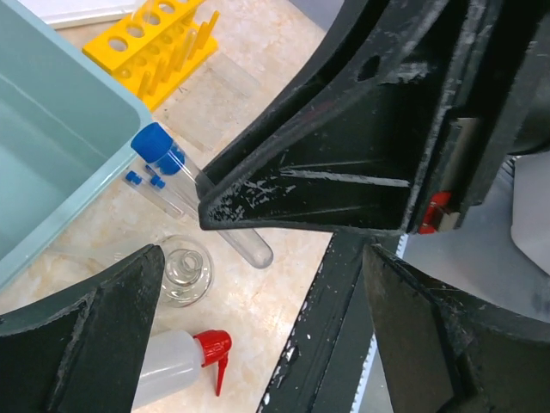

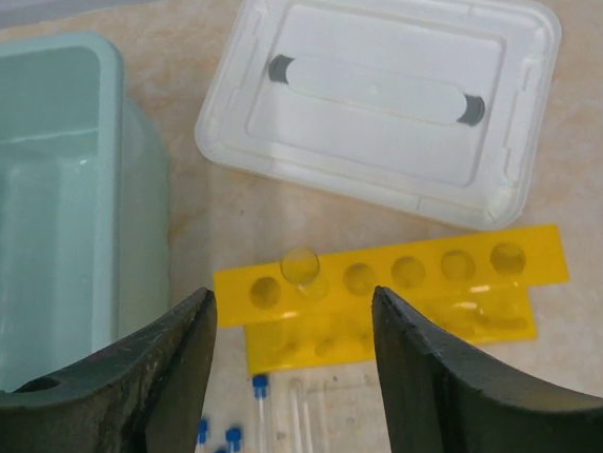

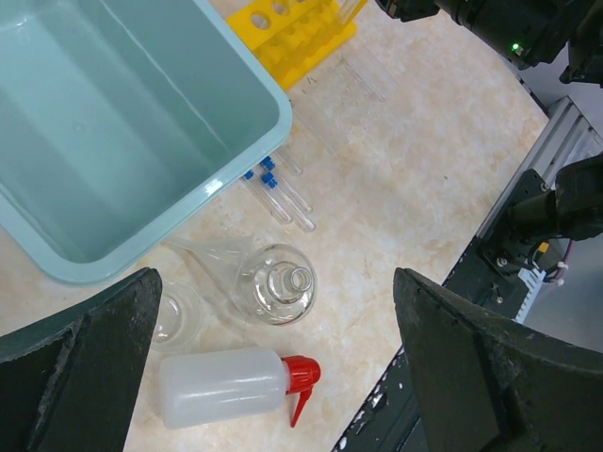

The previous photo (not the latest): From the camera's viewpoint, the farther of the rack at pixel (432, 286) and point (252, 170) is point (252, 170).
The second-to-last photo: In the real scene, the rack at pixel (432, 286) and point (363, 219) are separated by 4.7 inches, point to point.
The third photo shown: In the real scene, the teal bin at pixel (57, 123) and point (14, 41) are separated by 3.6 inches, point to point.
